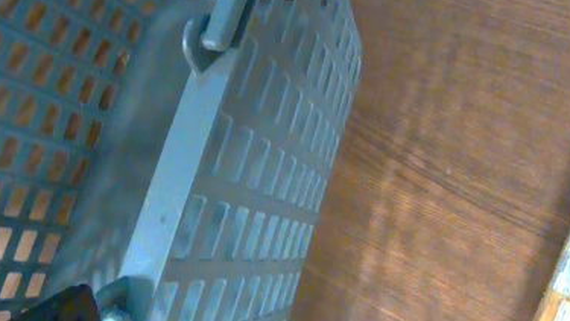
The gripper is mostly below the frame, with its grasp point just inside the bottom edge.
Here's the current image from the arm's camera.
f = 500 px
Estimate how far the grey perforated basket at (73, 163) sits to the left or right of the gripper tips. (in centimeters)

25.0 centimeters left

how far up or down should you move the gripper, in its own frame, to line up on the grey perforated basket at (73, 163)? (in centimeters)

14.9 centimeters down

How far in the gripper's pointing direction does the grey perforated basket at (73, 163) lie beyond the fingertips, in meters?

approximately 0.321 meters

